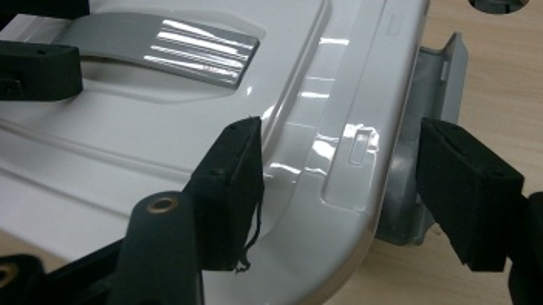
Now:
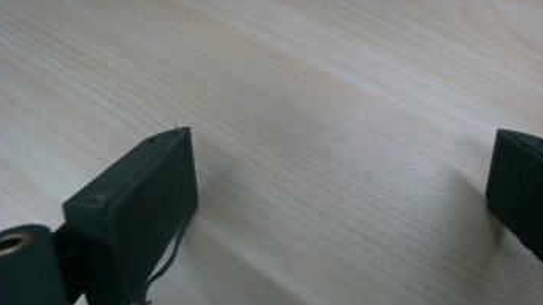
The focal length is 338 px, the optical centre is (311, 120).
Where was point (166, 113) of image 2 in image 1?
out of view
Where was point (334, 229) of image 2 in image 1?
out of view
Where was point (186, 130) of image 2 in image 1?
on the gripper
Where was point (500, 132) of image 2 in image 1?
on the gripper
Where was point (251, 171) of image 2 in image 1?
out of view
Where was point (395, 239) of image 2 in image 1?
out of view
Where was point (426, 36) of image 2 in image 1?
out of view
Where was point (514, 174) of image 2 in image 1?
on the gripper
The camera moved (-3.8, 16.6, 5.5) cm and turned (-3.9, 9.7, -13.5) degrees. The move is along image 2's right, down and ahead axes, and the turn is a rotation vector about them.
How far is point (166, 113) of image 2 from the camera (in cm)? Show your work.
In image 1: out of view, so can't triangulate
Estimated depth ≈ 11.3 cm
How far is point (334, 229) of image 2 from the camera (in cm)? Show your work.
In image 1: out of view, so can't triangulate
Estimated depth ≈ 9.6 cm
